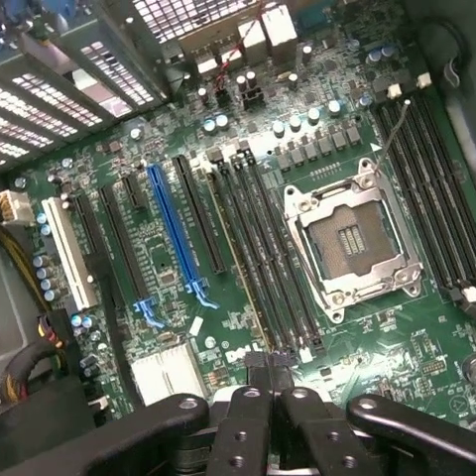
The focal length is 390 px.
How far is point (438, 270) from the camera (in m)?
0.267
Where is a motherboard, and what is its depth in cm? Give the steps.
Pixel: (250, 212)
Edge pixels: (75, 335), (472, 185)
Span in pixels = √((472 - 75)² + (335 - 185)²) = 424 px
Physical span ≈ 30.4 cm
Distance from the camera = focal length · physical span / span in pixels = 390 · 30.4 / 424 = 28.0 cm
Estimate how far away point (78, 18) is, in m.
0.184
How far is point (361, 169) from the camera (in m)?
0.276
